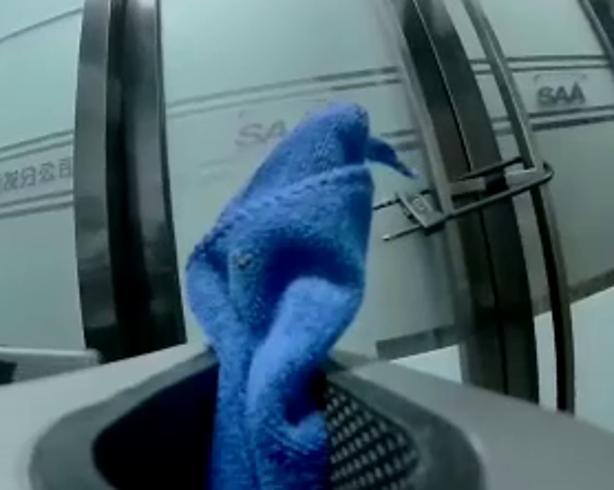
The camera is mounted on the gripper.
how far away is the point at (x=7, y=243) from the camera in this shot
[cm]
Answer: 69.2 centimeters.
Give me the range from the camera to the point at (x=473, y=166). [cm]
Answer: 74.0 centimeters.
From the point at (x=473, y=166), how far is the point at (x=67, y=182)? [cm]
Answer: 100.2 centimeters.
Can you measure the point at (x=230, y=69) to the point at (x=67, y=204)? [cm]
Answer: 53.8 centimeters.
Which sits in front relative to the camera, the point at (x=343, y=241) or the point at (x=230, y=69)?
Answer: The point at (x=343, y=241).
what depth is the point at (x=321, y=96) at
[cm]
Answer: 73.7 centimeters.
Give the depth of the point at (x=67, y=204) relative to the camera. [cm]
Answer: 70.3 centimeters.
